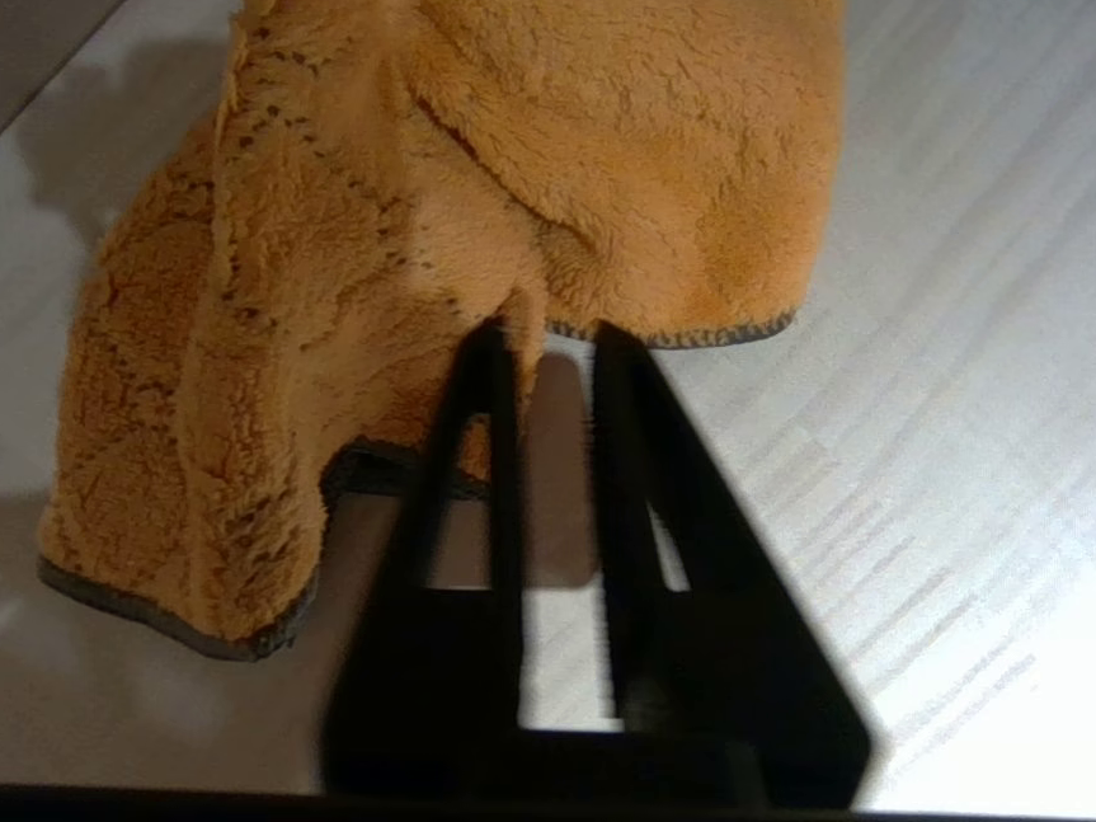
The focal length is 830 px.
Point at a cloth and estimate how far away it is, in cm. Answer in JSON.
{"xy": [521, 123], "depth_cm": 14.9}
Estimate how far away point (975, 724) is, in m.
0.197
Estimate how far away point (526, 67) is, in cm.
13.9
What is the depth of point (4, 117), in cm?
18.3
